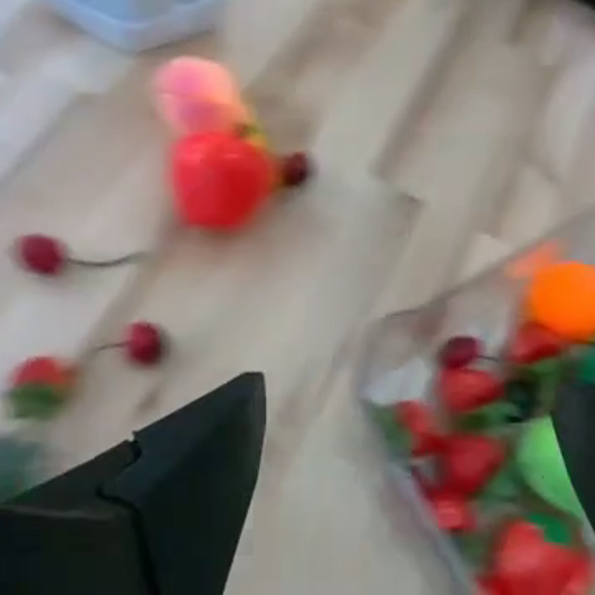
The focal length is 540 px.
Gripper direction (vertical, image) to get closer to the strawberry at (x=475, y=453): down.
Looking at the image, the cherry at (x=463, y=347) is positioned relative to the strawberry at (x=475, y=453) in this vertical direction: up.
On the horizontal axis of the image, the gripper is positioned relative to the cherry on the left.
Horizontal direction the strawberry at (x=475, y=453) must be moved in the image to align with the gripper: left.
